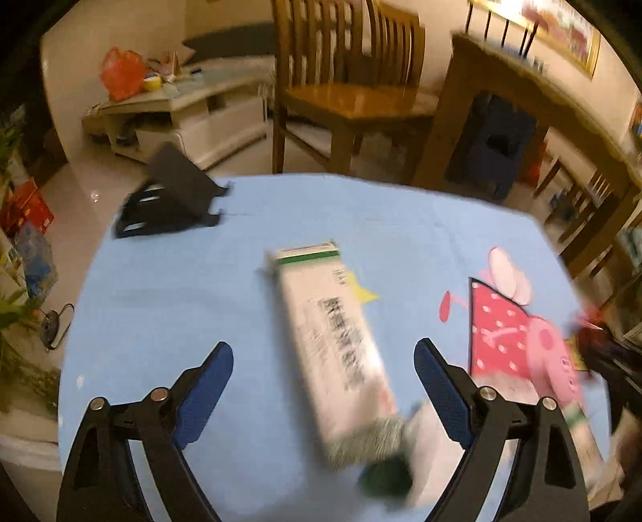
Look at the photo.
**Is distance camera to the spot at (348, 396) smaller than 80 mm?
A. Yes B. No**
B

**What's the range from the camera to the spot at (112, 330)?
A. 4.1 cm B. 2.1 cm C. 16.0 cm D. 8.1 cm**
C

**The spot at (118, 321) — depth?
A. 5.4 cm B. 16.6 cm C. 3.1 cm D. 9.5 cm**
B

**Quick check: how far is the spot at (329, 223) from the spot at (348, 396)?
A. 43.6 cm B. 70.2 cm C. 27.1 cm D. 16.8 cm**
D

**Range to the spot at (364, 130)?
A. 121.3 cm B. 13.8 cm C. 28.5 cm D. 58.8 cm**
D

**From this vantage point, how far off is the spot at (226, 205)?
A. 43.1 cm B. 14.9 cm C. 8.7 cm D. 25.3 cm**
D

